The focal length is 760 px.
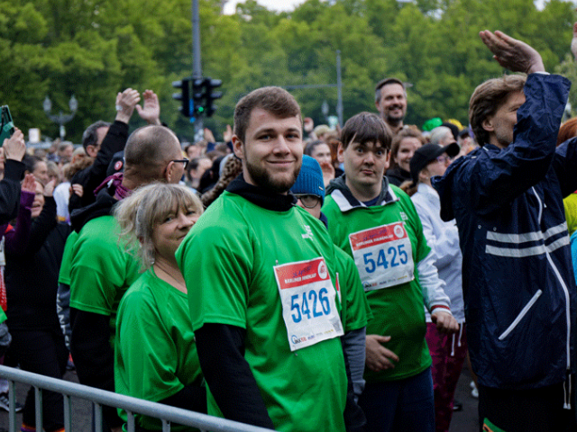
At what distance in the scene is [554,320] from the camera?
3.06 metres

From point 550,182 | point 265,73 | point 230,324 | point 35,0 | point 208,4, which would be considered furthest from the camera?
point 265,73

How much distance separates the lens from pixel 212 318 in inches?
89.1

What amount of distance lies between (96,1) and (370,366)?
3877cm

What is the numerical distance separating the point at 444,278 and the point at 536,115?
271cm

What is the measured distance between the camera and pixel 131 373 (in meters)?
2.90

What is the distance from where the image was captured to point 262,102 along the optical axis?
2497mm

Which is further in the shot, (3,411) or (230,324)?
(3,411)

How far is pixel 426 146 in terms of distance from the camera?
6083 mm

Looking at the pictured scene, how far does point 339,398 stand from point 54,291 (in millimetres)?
4095

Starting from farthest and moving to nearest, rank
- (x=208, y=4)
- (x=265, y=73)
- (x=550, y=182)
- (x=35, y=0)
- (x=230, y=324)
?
(x=265, y=73) → (x=208, y=4) → (x=35, y=0) → (x=550, y=182) → (x=230, y=324)

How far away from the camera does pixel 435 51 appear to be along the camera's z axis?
2127 inches

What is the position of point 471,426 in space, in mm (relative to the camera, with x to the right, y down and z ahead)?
(1442, 1654, 5924)

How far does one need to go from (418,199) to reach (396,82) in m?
2.16

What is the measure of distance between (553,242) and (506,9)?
53.4 m

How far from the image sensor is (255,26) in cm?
6458

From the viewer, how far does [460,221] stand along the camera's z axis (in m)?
3.33

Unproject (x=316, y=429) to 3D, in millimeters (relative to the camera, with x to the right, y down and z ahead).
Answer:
(92, 692, 2439)

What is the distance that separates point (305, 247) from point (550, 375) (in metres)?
1.24

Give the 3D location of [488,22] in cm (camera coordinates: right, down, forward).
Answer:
(1405, -1367, 5303)

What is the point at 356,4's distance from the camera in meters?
66.2

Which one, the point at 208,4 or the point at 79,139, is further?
the point at 208,4
